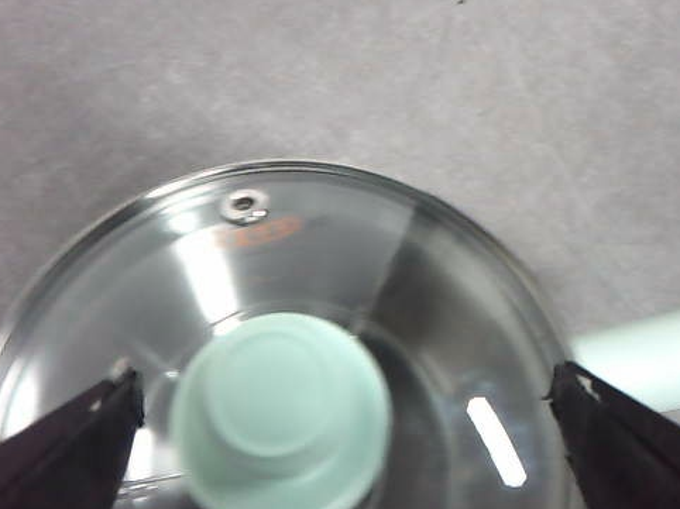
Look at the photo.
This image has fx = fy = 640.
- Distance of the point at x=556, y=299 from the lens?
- It's about 33.6 centimeters away.
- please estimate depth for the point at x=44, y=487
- I'd estimate 9.2 centimeters.
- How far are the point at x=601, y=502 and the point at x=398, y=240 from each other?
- The distance is about 11.2 centimeters.
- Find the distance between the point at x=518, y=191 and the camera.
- Its depth is about 36.0 centimeters.
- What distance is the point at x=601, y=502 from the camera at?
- Around 10.4 centimeters.
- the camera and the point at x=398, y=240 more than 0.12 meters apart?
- yes
